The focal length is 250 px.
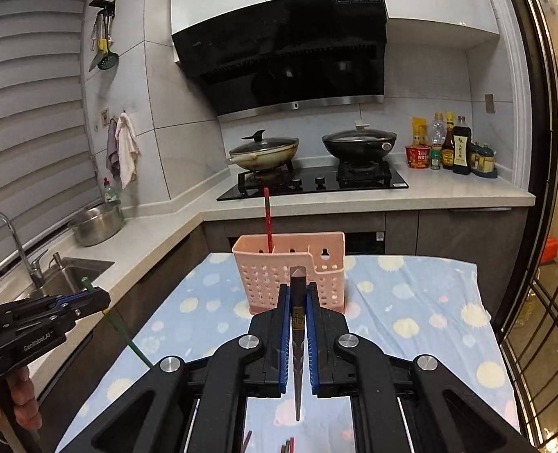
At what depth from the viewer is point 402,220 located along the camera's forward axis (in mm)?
795

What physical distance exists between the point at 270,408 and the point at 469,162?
119.5 centimetres

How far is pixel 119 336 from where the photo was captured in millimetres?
537

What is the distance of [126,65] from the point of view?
0.770 meters

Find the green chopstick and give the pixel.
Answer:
[126, 338]

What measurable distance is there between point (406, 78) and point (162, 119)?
1.194m

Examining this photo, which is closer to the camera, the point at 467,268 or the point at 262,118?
the point at 467,268

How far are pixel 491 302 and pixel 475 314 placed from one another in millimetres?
813

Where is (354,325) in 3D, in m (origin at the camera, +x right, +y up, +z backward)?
(0.131, -0.174, -0.407)

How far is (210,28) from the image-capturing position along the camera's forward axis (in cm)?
80.2

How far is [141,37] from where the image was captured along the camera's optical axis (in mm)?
707

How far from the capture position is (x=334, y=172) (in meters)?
1.154

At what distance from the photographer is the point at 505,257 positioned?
735 millimetres

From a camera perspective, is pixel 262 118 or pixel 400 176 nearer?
pixel 400 176

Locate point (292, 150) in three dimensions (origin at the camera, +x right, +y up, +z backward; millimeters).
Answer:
(57, 334, -1082)

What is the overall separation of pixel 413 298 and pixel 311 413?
296mm

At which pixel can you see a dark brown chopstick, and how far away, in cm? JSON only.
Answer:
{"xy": [298, 282], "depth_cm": 11.4}

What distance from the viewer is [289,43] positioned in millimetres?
830

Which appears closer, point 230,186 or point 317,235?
point 317,235
